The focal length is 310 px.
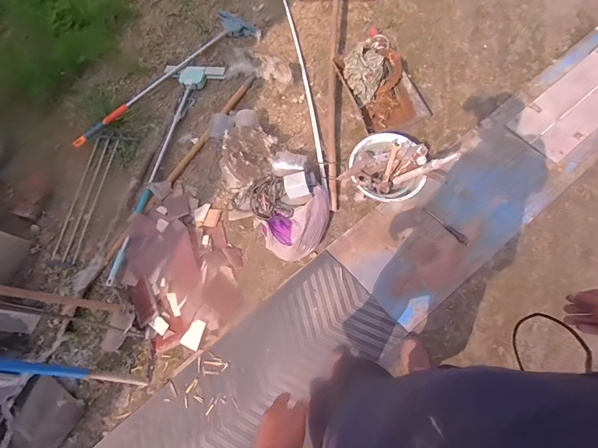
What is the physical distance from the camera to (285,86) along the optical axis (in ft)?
5.480

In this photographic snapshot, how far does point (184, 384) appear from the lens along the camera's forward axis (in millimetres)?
1233

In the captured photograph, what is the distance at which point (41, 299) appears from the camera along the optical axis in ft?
3.519

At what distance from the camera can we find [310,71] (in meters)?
1.717

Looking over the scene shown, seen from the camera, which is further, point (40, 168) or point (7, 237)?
point (40, 168)

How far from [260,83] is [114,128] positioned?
819mm

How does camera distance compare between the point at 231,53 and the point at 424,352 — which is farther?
the point at 231,53

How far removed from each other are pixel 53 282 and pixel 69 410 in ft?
1.832

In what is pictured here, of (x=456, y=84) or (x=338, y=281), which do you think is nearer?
(x=338, y=281)

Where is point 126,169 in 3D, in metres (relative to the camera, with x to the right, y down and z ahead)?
(-0.905, -0.288, 1.603)

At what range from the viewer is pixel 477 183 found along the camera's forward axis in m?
1.344

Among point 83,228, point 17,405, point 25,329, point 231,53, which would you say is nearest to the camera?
point 17,405

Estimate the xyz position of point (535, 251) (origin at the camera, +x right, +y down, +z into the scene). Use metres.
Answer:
(0.992, 0.117, 1.285)

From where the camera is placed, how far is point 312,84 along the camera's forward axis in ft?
5.516

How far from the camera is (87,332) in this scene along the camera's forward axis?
4.401ft

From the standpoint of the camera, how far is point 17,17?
1.622m

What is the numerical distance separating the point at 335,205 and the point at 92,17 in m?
1.728

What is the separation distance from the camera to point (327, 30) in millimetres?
1778

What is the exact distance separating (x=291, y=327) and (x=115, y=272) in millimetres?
839

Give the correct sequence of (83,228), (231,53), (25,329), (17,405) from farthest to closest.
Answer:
(231,53)
(83,228)
(25,329)
(17,405)

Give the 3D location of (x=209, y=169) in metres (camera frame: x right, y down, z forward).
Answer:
(-0.458, -0.277, 1.565)

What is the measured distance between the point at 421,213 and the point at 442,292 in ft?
1.143

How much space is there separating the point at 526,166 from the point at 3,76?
263.5 centimetres
